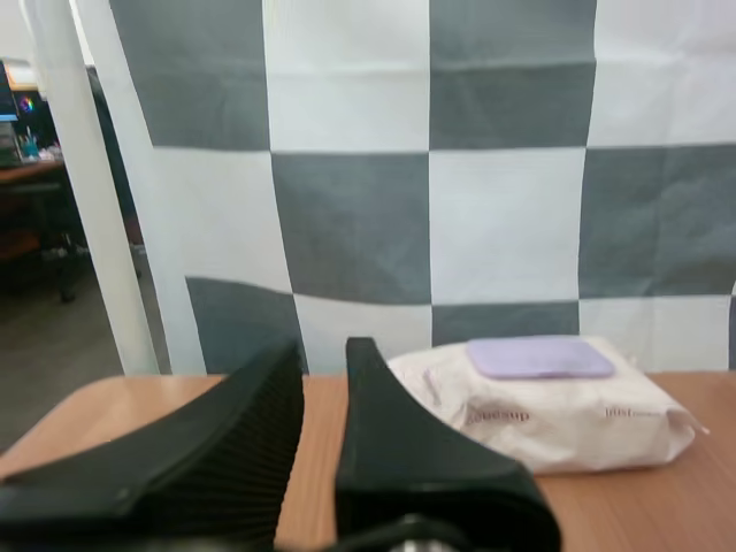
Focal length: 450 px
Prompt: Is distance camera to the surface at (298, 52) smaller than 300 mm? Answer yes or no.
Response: no

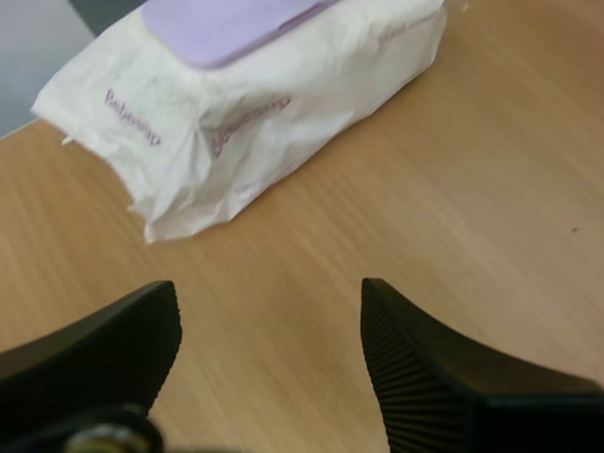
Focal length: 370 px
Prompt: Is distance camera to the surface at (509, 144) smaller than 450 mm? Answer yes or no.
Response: yes

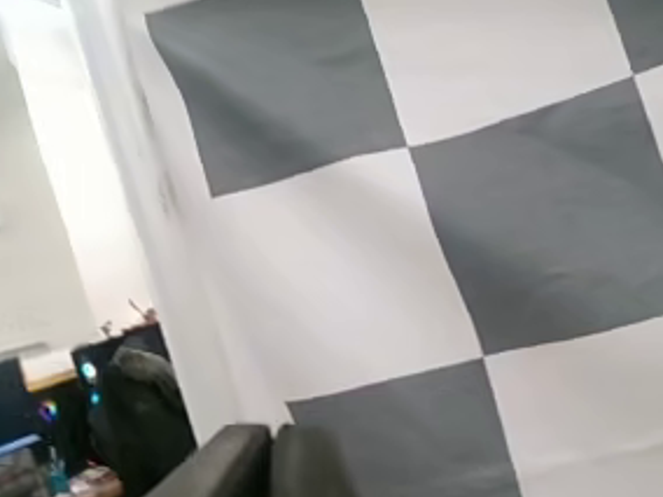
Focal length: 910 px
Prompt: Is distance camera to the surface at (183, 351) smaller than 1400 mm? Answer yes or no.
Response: yes

